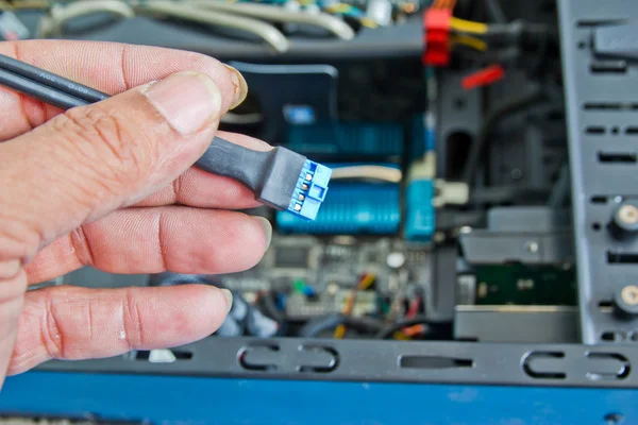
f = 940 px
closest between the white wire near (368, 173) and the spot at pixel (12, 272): the spot at pixel (12, 272)
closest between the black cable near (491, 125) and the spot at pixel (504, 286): the spot at pixel (504, 286)
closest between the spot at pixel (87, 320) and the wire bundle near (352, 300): the spot at pixel (87, 320)
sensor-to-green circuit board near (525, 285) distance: 481 millimetres
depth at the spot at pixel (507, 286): 481 millimetres
